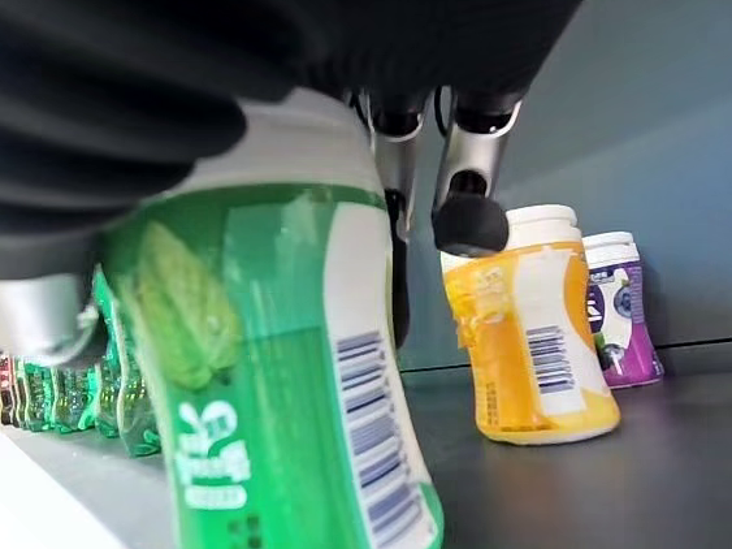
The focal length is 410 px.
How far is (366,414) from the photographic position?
0.212 feet

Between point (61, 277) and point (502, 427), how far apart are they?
15.2 cm

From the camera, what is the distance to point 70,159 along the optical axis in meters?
0.051

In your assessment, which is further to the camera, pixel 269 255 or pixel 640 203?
pixel 640 203

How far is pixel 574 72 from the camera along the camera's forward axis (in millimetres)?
351

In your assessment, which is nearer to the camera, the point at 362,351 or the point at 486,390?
the point at 362,351

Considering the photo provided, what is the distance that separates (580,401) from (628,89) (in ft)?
0.913

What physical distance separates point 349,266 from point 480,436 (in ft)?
0.464

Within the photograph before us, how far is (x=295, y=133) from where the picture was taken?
62mm

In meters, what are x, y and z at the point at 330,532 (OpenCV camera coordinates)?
(-0.005, 0.038, 0.058)

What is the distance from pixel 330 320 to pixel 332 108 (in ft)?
0.111

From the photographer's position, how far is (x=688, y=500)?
0.088 metres

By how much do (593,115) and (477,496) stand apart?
333mm

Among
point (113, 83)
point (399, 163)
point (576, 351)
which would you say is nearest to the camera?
point (113, 83)

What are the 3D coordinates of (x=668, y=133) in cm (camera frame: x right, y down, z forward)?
(21.5, -10.0, 30.3)

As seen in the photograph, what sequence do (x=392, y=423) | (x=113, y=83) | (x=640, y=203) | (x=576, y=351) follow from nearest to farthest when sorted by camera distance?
(x=113, y=83) → (x=392, y=423) → (x=576, y=351) → (x=640, y=203)

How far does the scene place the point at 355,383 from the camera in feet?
0.210

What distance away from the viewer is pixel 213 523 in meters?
0.057

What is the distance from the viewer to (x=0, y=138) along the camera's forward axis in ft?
0.153

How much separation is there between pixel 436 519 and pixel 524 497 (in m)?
0.043

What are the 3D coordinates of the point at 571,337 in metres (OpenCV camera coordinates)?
(0.079, 0.025, 0.160)

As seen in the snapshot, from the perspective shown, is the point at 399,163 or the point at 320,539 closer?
the point at 320,539

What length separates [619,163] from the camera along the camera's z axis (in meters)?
0.324
